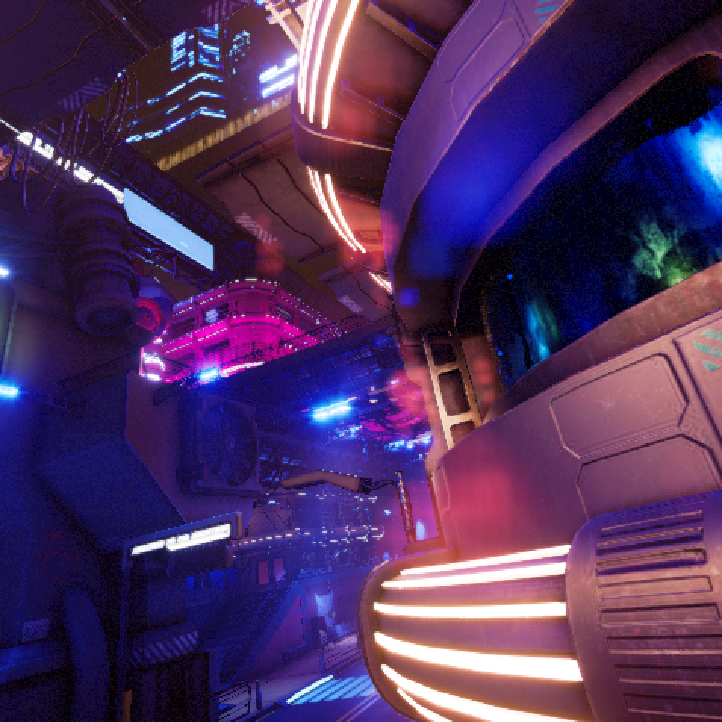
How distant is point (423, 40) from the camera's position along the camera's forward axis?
11.7 feet

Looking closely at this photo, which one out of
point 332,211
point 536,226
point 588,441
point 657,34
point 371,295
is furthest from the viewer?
point 371,295

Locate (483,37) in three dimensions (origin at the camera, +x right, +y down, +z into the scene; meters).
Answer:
(0.72, -1.90, 2.64)

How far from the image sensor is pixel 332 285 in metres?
14.9

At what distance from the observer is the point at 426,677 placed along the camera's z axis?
229 centimetres

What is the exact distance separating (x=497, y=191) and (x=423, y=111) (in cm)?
77

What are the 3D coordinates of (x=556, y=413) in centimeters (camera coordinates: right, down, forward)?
(89, 23, 216)

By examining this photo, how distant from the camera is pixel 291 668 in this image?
31.6 meters

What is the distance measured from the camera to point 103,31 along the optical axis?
9988mm

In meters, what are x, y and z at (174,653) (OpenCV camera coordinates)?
(-7.60, 11.94, 21.70)

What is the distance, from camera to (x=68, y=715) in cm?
1918

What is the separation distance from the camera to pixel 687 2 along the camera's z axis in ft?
6.96

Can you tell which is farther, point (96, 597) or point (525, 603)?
point (96, 597)

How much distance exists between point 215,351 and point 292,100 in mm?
50717

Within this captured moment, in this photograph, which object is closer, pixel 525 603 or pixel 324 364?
pixel 525 603

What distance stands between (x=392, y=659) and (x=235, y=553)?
4821 cm

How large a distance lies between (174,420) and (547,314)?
20.6 metres

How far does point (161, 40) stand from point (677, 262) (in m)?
11.8

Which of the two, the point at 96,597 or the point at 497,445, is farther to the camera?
the point at 96,597

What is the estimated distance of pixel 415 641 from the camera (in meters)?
2.38

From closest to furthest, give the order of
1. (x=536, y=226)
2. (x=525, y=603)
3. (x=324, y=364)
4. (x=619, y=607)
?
(x=619, y=607) → (x=525, y=603) → (x=536, y=226) → (x=324, y=364)

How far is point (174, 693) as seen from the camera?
2055 centimetres

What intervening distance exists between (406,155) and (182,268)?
5935 cm
